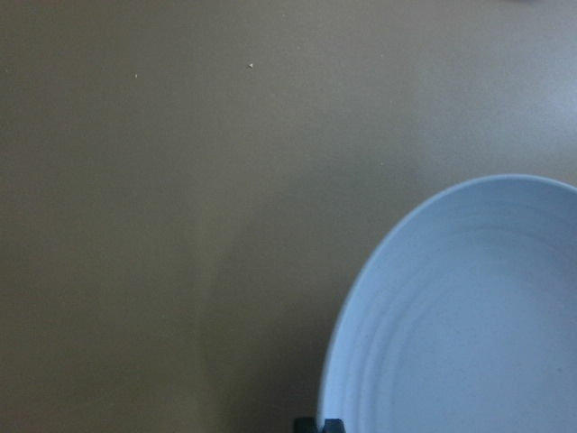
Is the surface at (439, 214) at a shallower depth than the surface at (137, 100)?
Yes
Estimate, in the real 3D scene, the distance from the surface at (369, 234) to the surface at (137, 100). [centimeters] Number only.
14.9
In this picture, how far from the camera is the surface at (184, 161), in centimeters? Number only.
22.3
